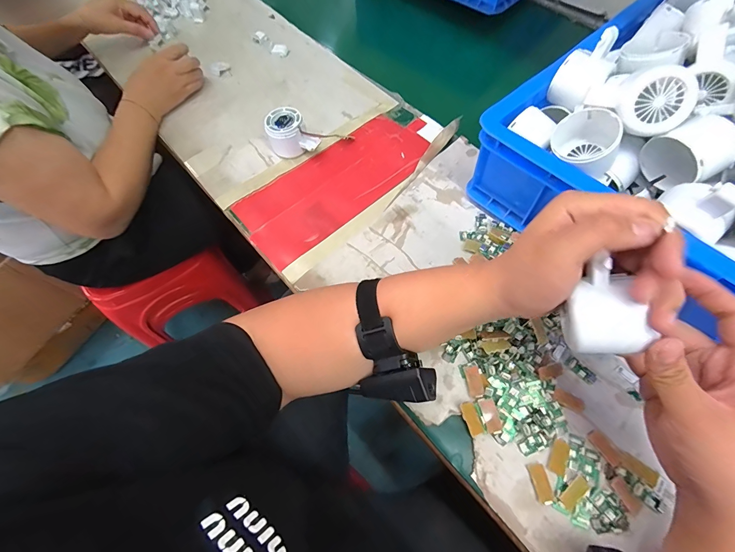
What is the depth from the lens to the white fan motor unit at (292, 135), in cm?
52.4
